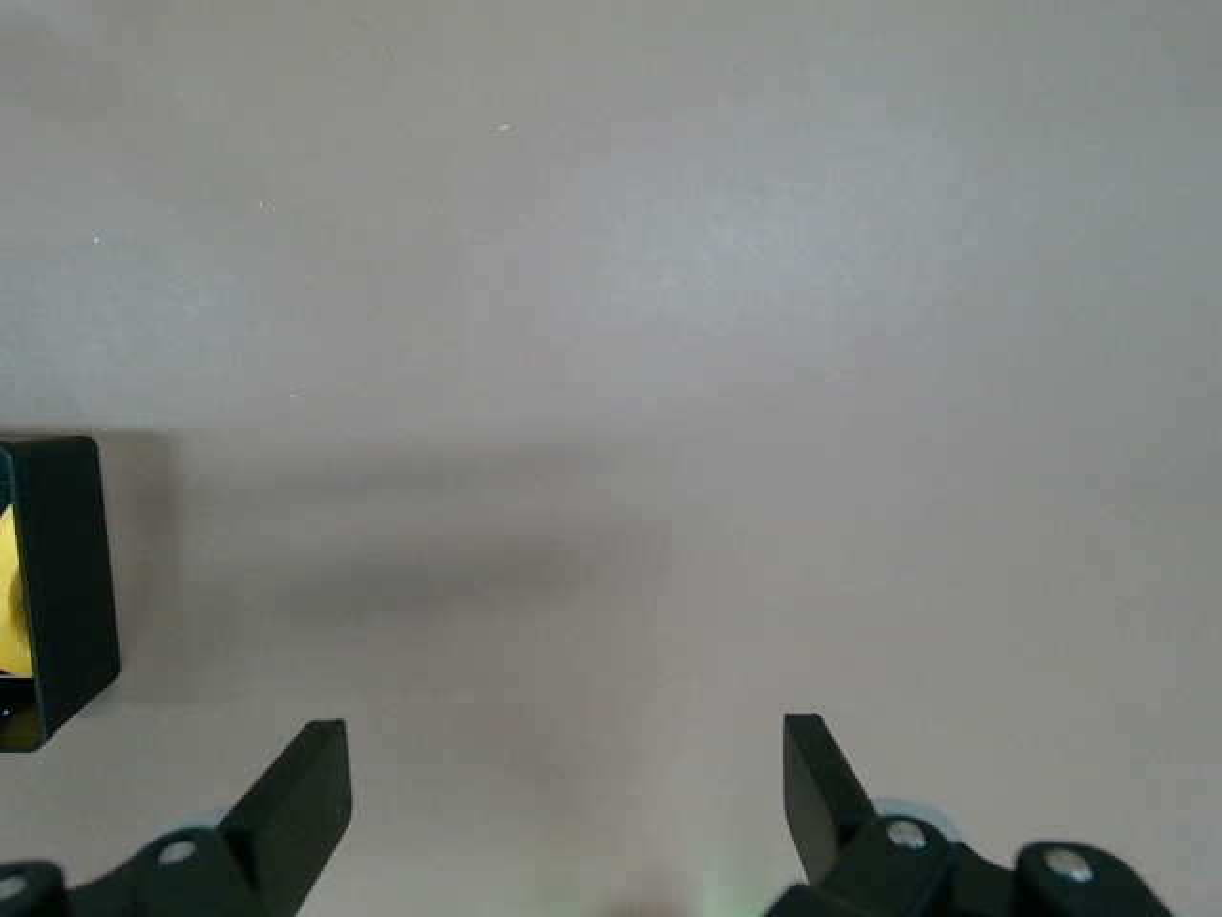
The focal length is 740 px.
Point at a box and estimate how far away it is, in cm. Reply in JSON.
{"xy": [58, 572], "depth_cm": 57.5}
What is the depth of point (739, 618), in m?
0.64
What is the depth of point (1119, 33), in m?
0.55
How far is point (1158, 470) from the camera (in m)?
0.61
